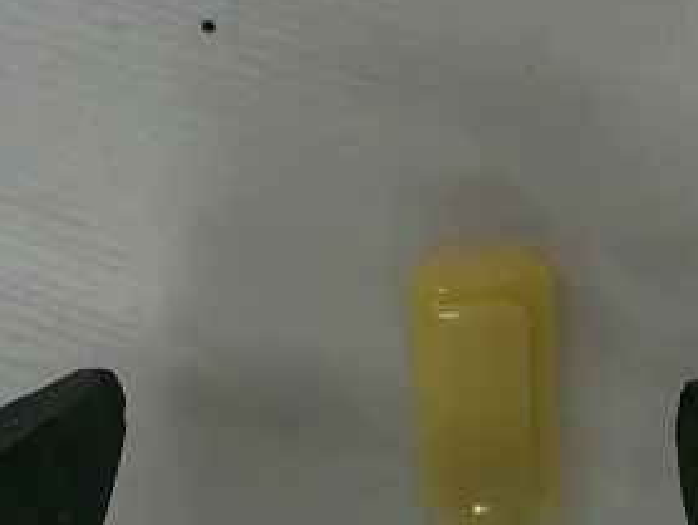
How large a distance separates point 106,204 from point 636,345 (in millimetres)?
90

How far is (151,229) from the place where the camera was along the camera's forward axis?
0.16 meters

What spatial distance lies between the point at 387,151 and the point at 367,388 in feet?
0.13

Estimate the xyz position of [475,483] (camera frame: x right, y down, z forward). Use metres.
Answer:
(0.021, 0.036, 0.158)

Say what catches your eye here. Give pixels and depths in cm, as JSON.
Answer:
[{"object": "yellow highlighter", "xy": [485, 493], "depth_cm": 15.8}]

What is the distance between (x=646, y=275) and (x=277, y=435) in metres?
0.07

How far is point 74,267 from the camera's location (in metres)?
0.17

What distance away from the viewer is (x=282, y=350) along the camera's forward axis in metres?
0.17

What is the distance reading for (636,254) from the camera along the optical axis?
156 mm

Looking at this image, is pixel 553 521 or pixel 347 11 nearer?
pixel 347 11

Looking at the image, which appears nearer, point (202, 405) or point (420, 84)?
point (420, 84)

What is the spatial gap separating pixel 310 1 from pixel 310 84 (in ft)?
0.04

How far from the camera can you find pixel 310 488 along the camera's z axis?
0.17 m

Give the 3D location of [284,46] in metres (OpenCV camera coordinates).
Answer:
(-0.009, -0.033, 0.152)

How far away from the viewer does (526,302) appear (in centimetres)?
15.1

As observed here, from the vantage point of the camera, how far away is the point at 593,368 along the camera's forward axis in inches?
6.41

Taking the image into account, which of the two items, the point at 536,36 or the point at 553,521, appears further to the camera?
the point at 553,521

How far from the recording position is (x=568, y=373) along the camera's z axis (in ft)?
0.54
